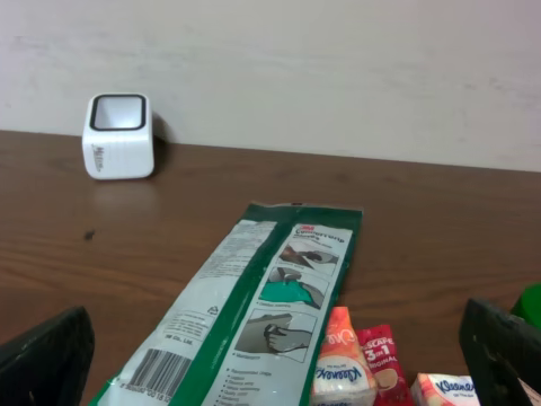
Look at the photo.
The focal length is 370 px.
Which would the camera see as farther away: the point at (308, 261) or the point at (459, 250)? The point at (459, 250), I'd say.
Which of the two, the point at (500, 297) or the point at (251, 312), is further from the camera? It's the point at (500, 297).
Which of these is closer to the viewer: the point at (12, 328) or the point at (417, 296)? It's the point at (12, 328).
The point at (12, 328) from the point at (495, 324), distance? About 33.5 centimetres, straight-line.
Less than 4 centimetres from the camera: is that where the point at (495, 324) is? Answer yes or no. No.
